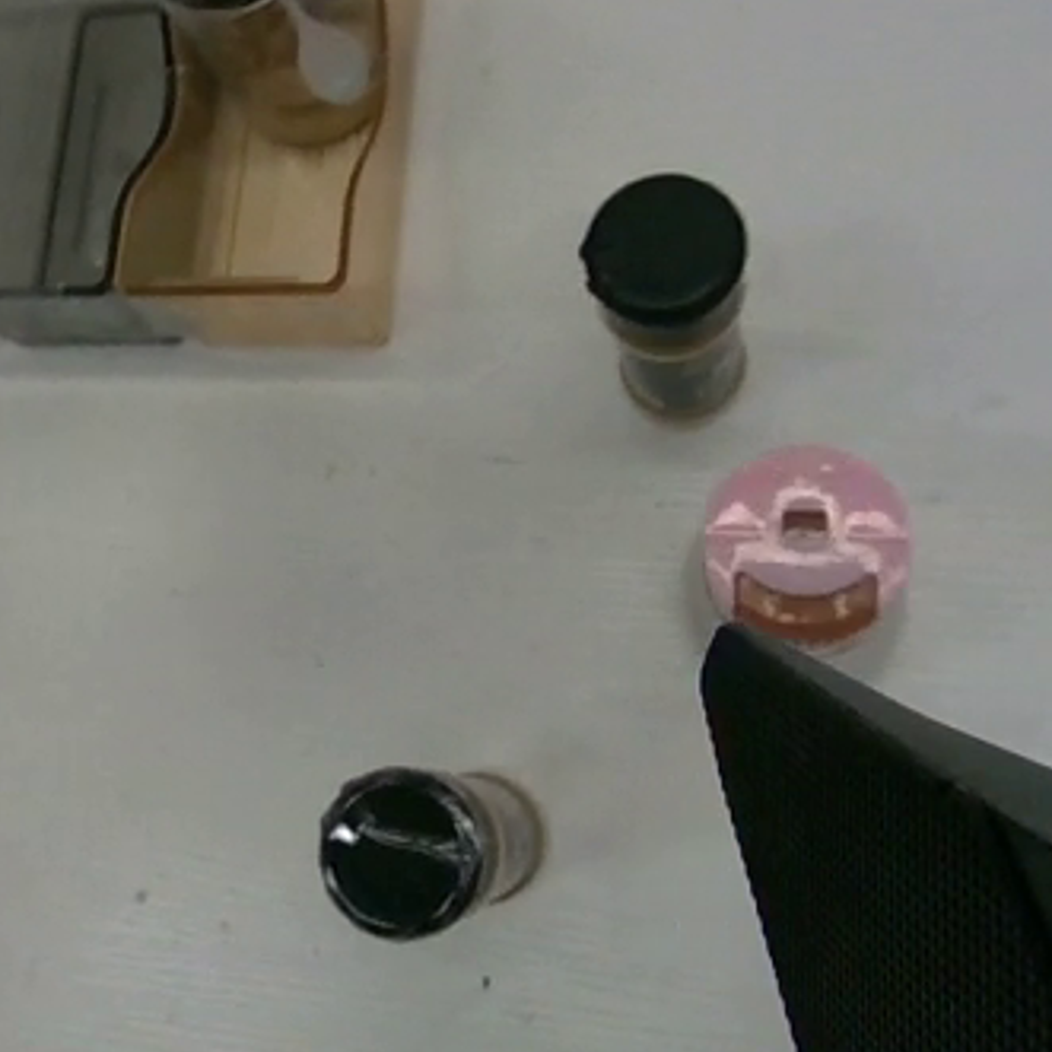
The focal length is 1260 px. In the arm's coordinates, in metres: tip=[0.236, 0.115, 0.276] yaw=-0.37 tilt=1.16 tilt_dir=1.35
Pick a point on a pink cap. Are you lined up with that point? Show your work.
Pink cap: pixel (808, 526)
Going straight down, the gripper lands at: (617, 744)
Offset right in the image ≈ 0.058 m
Offset up in the image ≈ 0.043 m
Image right, in the arm's axes = (cos(yaw), sin(yaw)) = (cos(-0.37), sin(-0.37)) = (0.932, -0.362)
Image up, in the arm's axes = (-sin(yaw), cos(yaw)) = (0.362, 0.932)
Move = offset right · image right + offset up · image up = 0.058 · (0.932, -0.362) + 0.043 · (0.362, 0.932) = (0.070, 0.019) m
Target = tip + move = (0.236, 0.115) + (0.070, 0.019) = (0.306, 0.134) m
Distance to move = √(0.070² + 0.019²) = 0.073 m
Lined up (within 0.02 m)? 0.073 ≥ 0.02, so no
